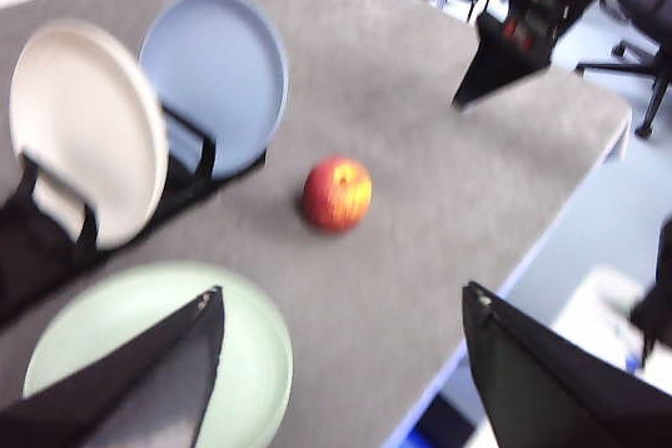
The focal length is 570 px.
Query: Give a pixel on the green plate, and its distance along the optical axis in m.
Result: (249, 352), 0.487 meters
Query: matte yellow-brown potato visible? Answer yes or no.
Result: no
